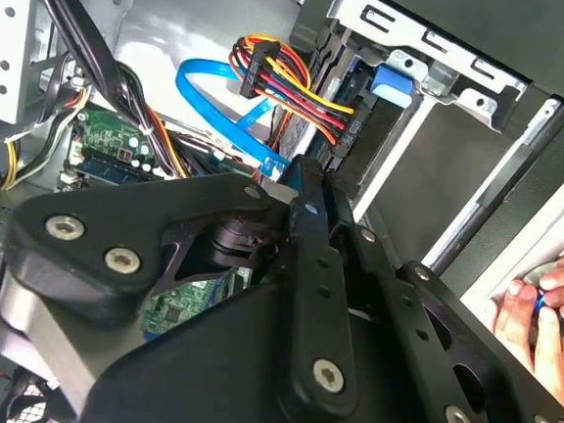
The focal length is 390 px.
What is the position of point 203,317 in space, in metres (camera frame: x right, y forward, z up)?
(-0.015, 0.072, -0.020)

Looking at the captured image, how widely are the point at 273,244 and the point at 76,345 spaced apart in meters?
0.062

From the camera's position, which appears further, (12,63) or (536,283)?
(536,283)

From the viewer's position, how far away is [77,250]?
6.7 centimetres

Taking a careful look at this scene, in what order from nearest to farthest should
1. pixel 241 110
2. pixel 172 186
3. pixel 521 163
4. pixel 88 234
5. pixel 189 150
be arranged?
pixel 88 234, pixel 172 186, pixel 521 163, pixel 189 150, pixel 241 110

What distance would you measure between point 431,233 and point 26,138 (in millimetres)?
325

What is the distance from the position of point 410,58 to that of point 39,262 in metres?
0.142

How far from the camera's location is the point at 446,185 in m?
0.223

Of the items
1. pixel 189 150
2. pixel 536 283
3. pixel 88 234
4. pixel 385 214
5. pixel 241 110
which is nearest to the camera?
pixel 88 234

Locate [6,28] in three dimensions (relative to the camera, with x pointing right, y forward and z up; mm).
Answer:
(-101, 142, 67)

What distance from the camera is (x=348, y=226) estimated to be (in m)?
0.128

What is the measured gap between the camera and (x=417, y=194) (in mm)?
257

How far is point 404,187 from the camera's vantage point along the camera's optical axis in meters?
0.281

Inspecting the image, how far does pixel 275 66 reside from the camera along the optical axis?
163 mm

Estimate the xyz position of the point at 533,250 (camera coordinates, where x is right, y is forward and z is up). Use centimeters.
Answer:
(26.1, 39.6, -4.0)

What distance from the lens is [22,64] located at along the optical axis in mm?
148

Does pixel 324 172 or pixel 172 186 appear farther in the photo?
pixel 324 172

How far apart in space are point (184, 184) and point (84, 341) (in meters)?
0.045

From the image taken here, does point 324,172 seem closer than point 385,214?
Yes

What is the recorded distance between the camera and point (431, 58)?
0.495ft

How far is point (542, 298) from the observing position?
386 millimetres

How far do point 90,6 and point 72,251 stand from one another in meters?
0.221

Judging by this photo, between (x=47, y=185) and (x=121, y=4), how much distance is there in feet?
0.638
